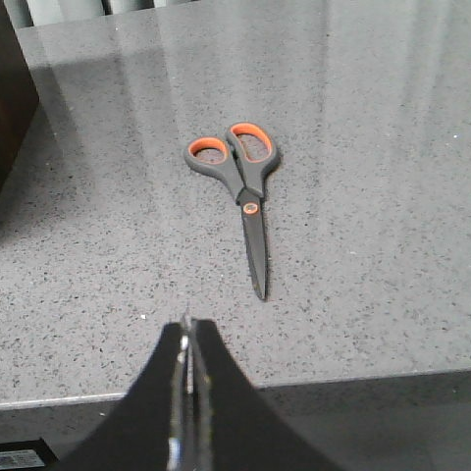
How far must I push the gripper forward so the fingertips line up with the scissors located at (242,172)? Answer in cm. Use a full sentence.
The approach depth from the fingertips to the scissors located at (242,172) is about 28.2 cm.
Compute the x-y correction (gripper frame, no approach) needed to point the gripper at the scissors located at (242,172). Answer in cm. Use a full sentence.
The alignment correction needed for the scissors located at (242,172) in the gripper frame is 4.7 cm right and 2.6 cm down.
